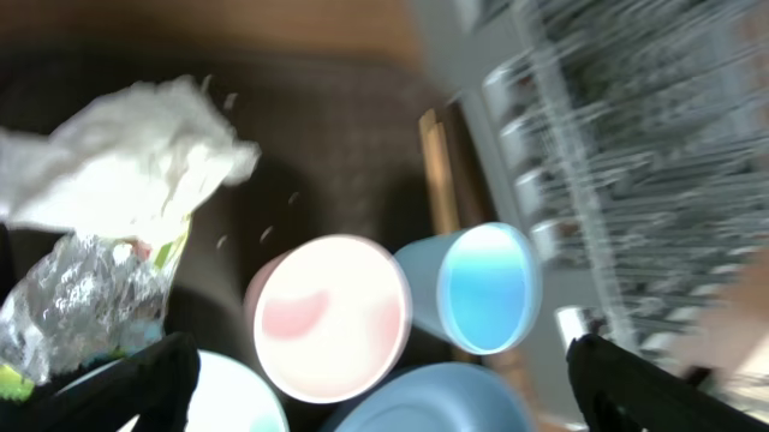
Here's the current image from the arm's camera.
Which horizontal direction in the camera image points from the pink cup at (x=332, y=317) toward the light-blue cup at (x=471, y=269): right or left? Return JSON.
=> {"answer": "right"}
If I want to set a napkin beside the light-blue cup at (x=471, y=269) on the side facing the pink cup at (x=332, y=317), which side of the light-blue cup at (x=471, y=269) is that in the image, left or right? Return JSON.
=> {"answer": "left"}
